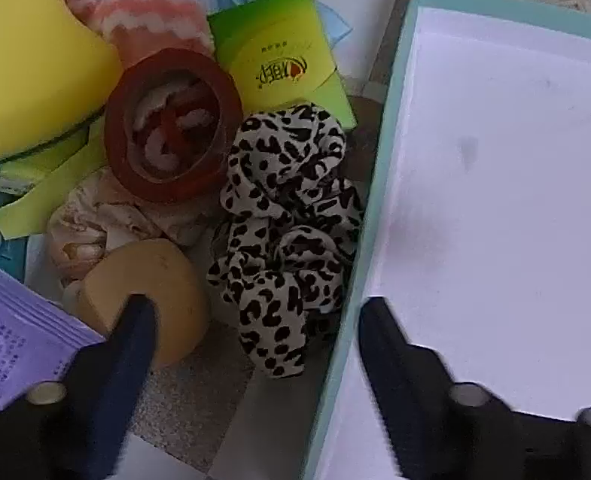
i need the depth for point (499, 65)
Answer:
approx. 0.188 m
i need the depth for point (418, 466)
Answer:
approx. 0.076 m
Work out how far point (363, 387) is from the camera's viewpoint.
Answer:
approx. 0.166 m
How far away from the viewer does point (263, 56) sit?
Answer:
approx. 0.172 m
Quick one: depth of point (266, 62)?
Answer:
approx. 0.172 m
Tell me the distance between point (418, 466) and point (263, 56).
Answer:
approx. 0.153 m
Tell me the distance from the viewpoint to point (521, 4).
Answer:
approx. 0.166 m
Tell me how far into the scene point (558, 405) sits, measured from the camera.
Answer:
approx. 0.151 m
